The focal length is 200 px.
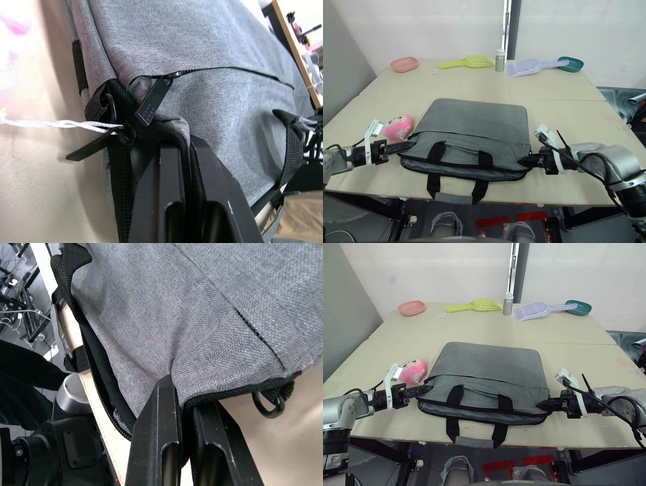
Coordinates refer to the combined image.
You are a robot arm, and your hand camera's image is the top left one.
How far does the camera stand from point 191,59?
11.8cm

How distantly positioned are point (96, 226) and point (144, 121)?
63 mm

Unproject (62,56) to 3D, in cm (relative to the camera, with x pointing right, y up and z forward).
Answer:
(-5.8, 3.8, 11.6)

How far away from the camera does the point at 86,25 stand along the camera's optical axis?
0.10 m

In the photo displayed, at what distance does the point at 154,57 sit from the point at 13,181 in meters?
0.09

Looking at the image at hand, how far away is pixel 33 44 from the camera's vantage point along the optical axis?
112mm

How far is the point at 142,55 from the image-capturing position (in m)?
0.10

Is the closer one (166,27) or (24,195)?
(24,195)

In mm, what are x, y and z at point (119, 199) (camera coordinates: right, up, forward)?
(-19, -36, 92)

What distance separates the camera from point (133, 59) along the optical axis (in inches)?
3.79

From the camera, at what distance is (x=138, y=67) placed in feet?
0.31

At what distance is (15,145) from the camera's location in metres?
0.09

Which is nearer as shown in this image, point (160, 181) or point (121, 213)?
point (160, 181)

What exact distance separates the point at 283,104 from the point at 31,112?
26.1 cm

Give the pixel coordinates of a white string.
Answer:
(46,123)

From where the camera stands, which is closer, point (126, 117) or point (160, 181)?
point (160, 181)

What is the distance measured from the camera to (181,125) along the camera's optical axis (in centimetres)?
8.3

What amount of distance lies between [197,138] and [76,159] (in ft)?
0.19
